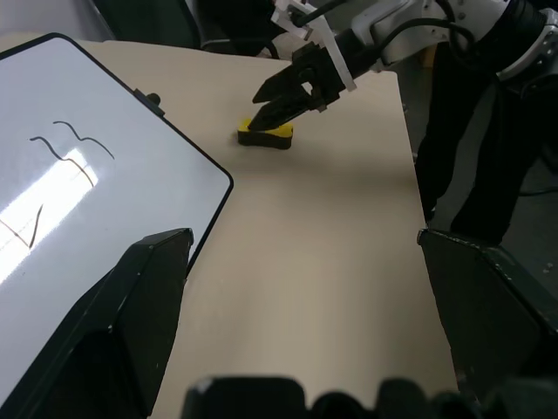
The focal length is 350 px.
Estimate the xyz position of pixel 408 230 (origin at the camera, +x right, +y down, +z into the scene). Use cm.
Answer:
(12.4, 1.7, 32.8)

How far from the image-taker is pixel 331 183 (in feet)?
1.232

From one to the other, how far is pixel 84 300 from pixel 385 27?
0.330 m

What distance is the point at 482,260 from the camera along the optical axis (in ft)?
0.241

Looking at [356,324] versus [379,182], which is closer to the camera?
[356,324]

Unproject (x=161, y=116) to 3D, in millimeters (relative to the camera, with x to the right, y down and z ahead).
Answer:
(-109, -89, 319)

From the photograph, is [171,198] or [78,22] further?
[78,22]

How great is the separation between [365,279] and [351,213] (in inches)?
3.16

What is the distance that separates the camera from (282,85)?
13.54 inches

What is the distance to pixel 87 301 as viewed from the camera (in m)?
0.063

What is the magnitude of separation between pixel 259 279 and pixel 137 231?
0.101 m

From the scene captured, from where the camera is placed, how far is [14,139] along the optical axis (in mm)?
223

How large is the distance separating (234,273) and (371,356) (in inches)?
4.77

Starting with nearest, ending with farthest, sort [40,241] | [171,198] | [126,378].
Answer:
[126,378] → [40,241] → [171,198]

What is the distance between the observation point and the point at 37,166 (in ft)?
0.744

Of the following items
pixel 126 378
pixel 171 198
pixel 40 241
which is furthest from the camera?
pixel 171 198

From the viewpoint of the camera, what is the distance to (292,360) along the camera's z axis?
0.233m

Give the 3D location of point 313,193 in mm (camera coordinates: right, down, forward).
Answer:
(37, -20, 363)

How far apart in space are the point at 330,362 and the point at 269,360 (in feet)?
0.135

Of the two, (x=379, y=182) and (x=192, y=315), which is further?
(x=379, y=182)

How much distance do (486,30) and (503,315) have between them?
306 mm

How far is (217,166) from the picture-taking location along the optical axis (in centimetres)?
34.5

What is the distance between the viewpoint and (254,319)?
254 millimetres
